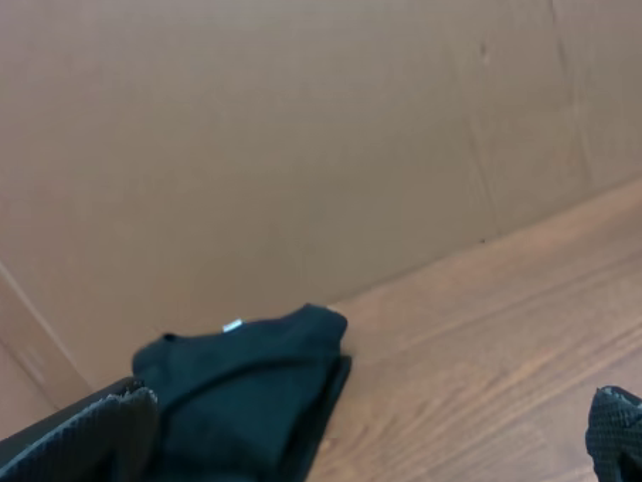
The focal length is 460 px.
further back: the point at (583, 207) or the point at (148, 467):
the point at (583, 207)
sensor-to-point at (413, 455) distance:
39 cm
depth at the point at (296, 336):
49 cm
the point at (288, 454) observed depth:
42 cm
